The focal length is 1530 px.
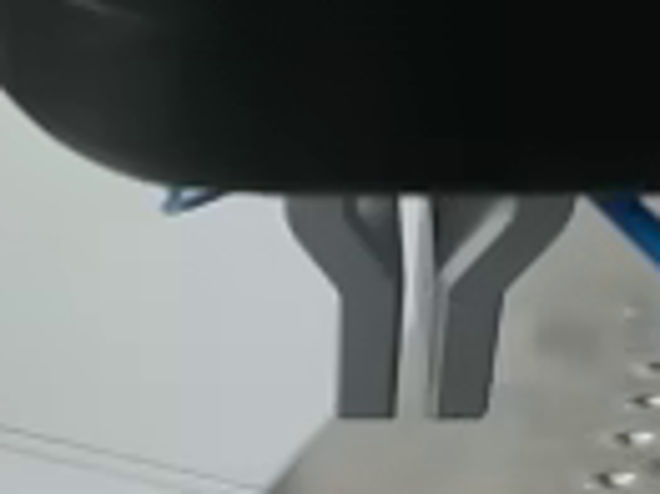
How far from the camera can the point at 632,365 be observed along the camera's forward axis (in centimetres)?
36.5

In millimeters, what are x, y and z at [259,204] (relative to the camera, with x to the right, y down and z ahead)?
(-67, -41, 1458)

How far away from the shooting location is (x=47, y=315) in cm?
160.0

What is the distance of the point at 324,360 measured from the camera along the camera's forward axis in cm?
149.1

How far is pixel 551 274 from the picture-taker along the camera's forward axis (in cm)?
41.9

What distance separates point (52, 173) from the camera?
1535 millimetres

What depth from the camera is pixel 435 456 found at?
0.318 m

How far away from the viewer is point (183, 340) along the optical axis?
5.070 ft

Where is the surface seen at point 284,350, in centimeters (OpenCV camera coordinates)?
(-4.5, 10.2, 150.3)

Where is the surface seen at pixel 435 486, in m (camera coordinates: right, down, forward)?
(0.021, 0.048, 0.306)

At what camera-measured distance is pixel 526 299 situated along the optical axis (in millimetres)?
399

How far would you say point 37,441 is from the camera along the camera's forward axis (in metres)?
1.661
